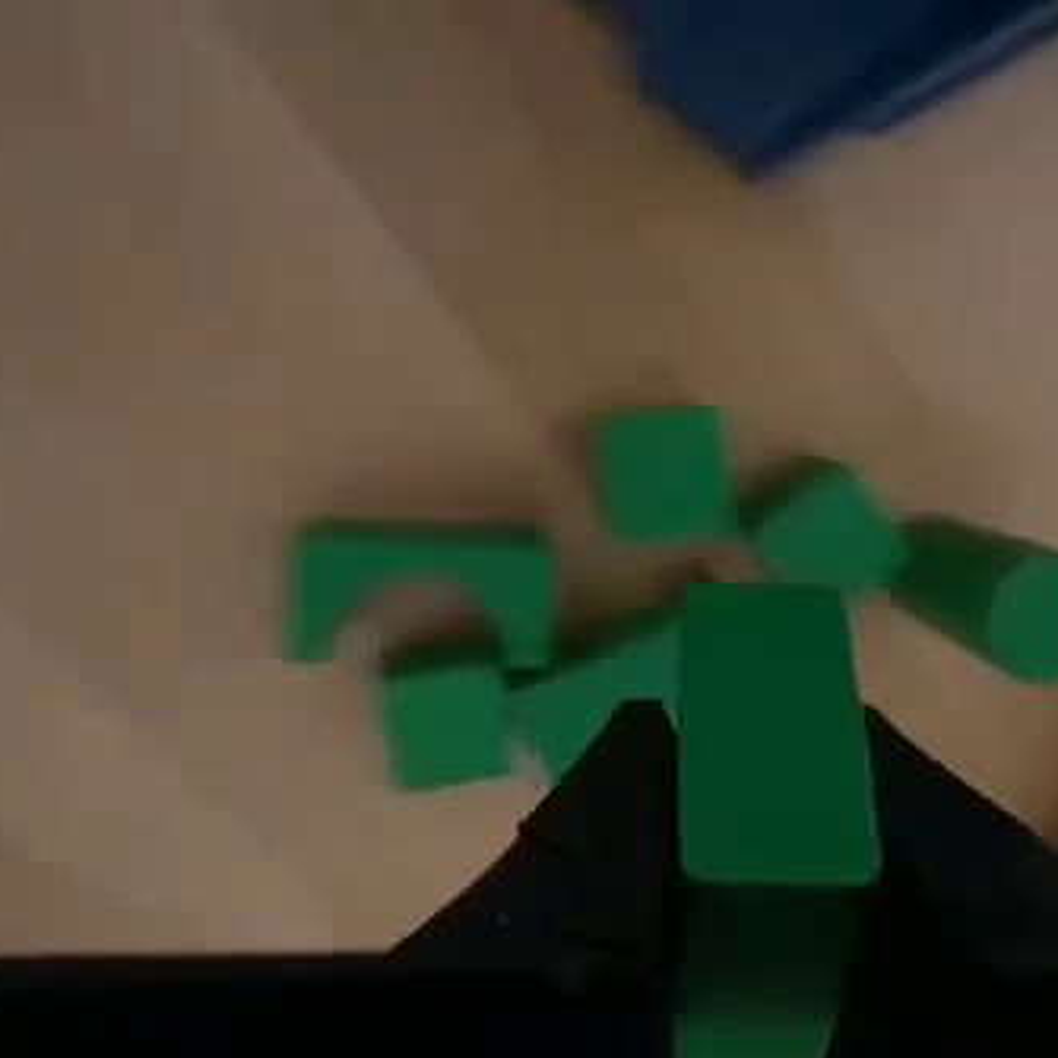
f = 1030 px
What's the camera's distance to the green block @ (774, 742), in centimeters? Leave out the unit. 8.4
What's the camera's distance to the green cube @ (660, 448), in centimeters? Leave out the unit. 23.6
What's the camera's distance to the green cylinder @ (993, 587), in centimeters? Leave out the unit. 22.3
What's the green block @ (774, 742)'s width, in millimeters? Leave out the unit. 15
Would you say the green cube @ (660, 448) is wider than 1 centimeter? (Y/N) Y
